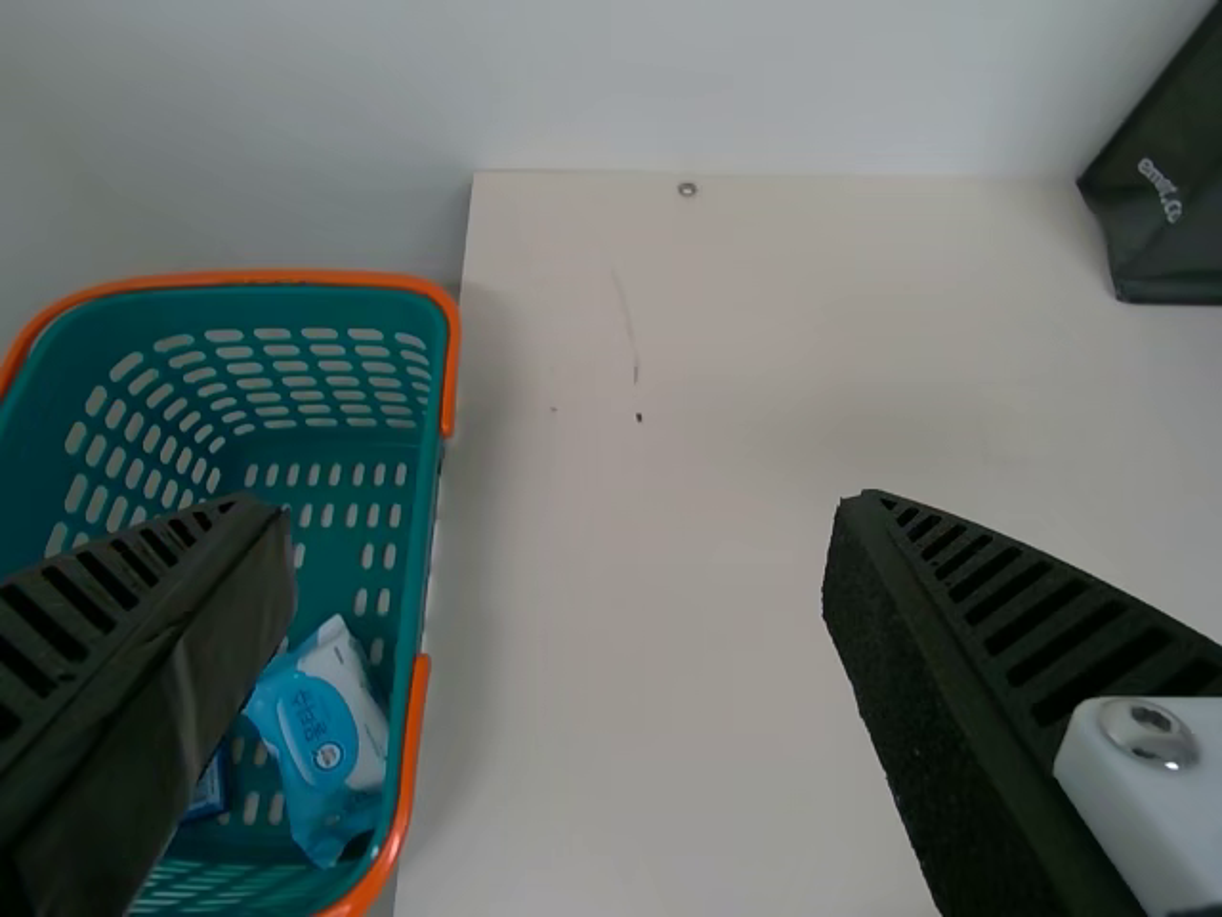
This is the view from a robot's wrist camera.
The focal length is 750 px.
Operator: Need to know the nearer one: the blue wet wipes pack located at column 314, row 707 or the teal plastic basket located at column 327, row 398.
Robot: the blue wet wipes pack
